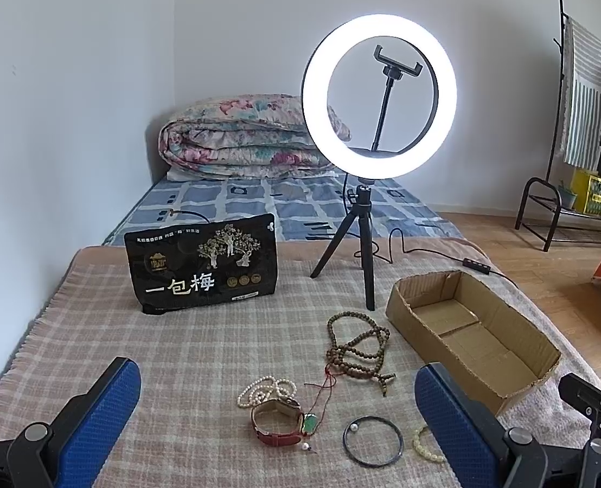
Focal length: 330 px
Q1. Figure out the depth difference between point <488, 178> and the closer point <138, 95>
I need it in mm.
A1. 970

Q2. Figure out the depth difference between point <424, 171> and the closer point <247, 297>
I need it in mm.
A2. 1371

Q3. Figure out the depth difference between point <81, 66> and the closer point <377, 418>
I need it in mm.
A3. 230

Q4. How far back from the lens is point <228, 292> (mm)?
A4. 533

